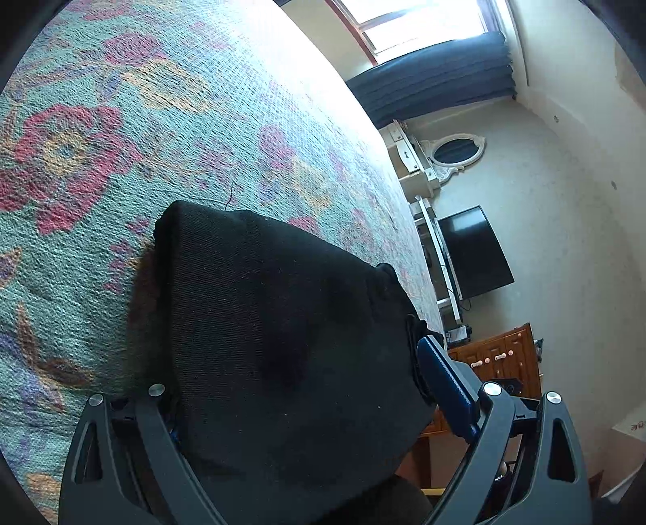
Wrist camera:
camera-to-point (502, 218) distance: 1.93 metres
which farther point (491, 212) or point (194, 429): point (491, 212)
point (432, 203) z distance from camera: 2.40 metres
distance from camera to point (490, 241): 1.76 metres
point (184, 175) distance from lens: 0.12 metres
point (321, 183) depth estimate: 0.29 metres
